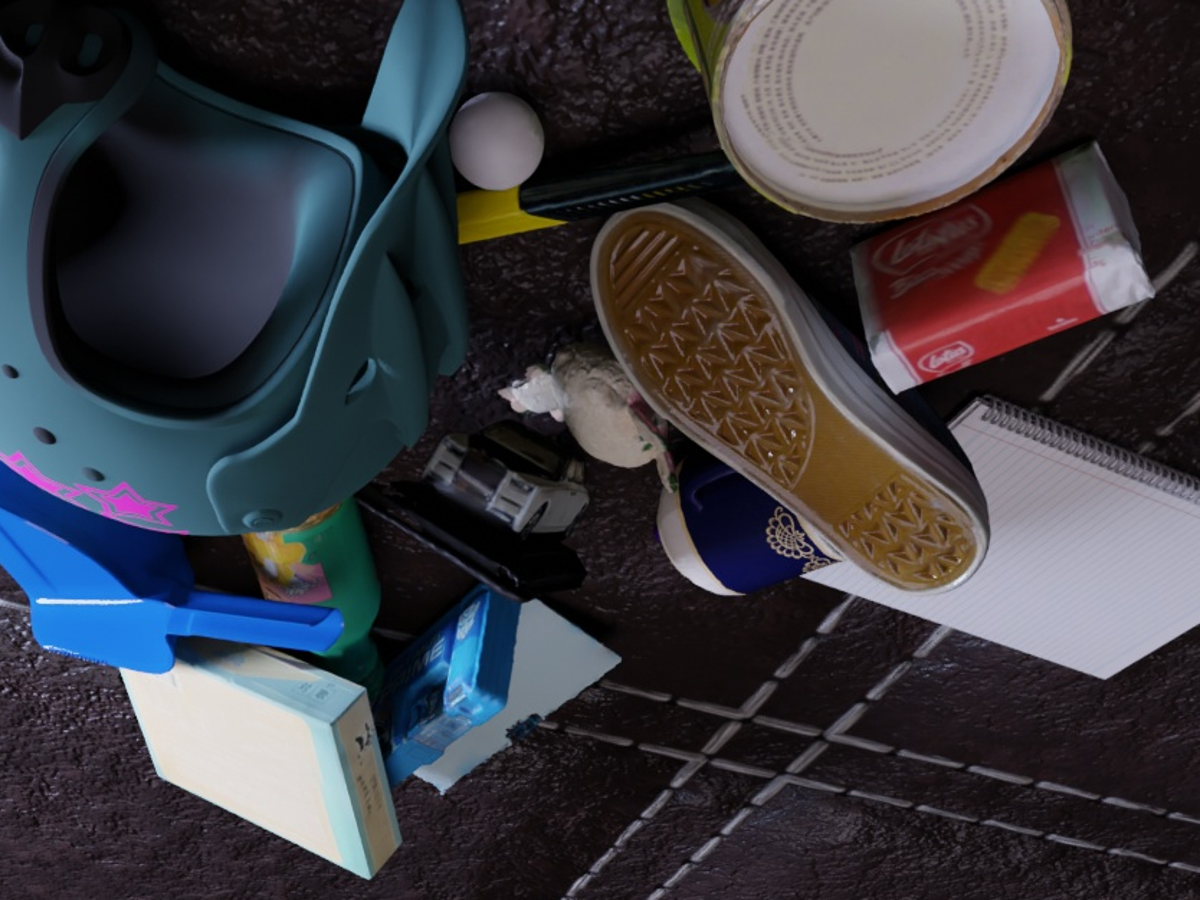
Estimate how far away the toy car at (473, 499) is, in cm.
66.5
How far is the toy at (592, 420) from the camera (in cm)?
67.0
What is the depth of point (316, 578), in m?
0.762
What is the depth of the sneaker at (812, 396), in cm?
62.2
